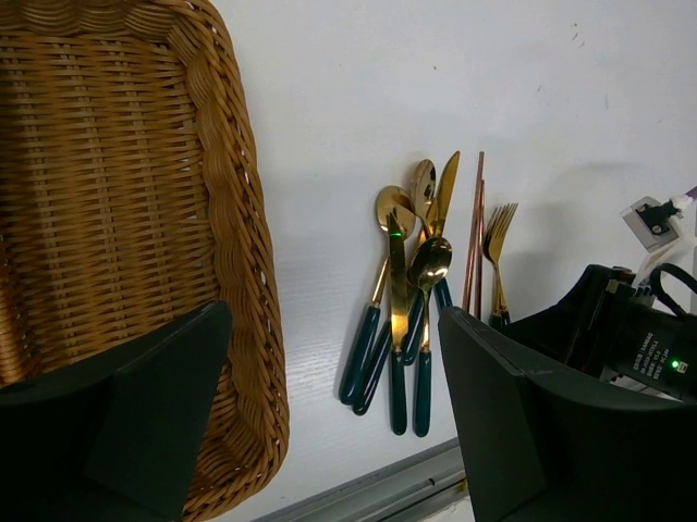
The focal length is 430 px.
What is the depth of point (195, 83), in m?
0.245
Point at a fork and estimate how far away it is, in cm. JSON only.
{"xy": [502, 218], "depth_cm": 41.4}
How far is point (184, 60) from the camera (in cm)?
24.8
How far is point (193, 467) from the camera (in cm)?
12.1
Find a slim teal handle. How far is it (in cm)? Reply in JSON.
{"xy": [398, 397], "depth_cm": 36.8}
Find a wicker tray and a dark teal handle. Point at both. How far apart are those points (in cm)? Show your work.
Wicker tray: at (134, 222), depth ≈ 25.9 cm
Dark teal handle: at (359, 358), depth ≈ 34.3 cm
Offset in the image plane ≈ 17.2 cm
Depth offset = 34.3 − 25.9 = 8.4 cm
Straight-line distance = √(offset in the image plane² + depth offset²) = √(17.2² + 8.4²) = 19.1 cm
